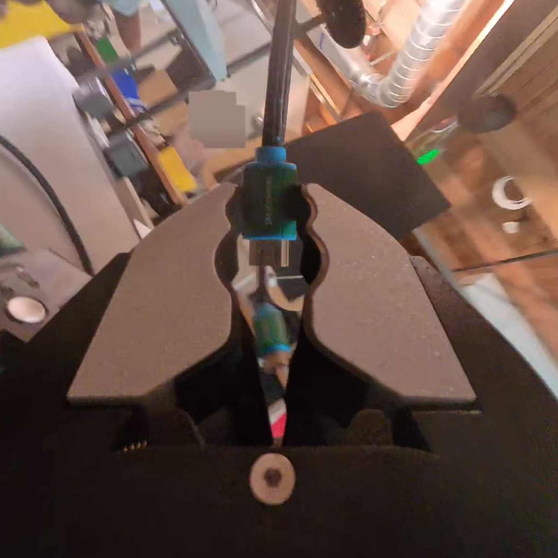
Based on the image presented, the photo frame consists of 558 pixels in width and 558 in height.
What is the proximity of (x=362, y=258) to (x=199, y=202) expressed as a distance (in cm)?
5.1

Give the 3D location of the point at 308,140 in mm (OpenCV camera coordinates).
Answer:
(63, -299, 780)

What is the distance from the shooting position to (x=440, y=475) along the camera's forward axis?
56mm

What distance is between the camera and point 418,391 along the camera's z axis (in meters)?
0.069

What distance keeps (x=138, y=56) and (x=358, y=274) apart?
105.9cm

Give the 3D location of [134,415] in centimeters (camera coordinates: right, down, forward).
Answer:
(-2.3, 2.1, 6.6)

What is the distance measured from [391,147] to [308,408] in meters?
0.842

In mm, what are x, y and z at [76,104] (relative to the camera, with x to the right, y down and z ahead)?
(-397, -345, 701)

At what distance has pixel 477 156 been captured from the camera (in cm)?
387.0

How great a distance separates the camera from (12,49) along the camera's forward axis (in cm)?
49.0

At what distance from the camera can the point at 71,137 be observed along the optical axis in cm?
55.4

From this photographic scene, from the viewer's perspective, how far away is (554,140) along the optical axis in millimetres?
2974

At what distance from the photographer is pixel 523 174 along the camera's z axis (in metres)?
3.121

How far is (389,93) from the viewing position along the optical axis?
10.210ft

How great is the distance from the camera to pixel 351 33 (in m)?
1.747
